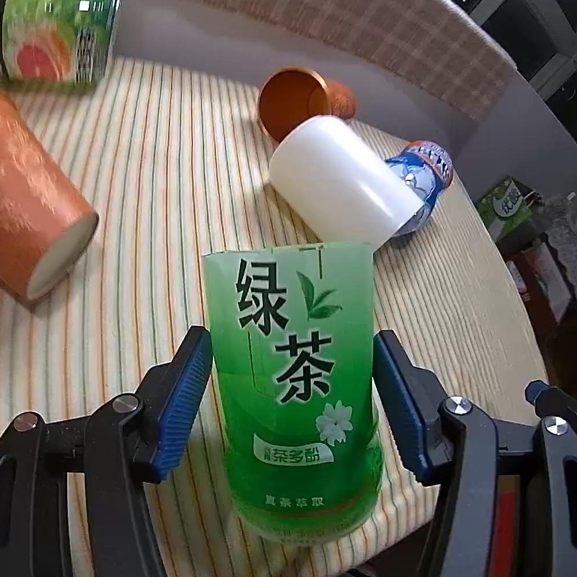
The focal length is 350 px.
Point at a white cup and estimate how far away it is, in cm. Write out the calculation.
Position in the image: (324, 169)
Edge pixels: (288, 134), (389, 238)
Apparent size = sqrt((389 - 288)^2 + (238 - 134)^2) = 145 px
Physical size ≈ 9.3 cm
Depth = focal length * physical size / apparent size = 350 * 9.3 / 145 = 22.4 cm
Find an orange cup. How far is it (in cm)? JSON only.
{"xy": [2, 216], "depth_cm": 10.3}
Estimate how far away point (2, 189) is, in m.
0.103
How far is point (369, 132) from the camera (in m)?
0.412
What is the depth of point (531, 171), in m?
0.717
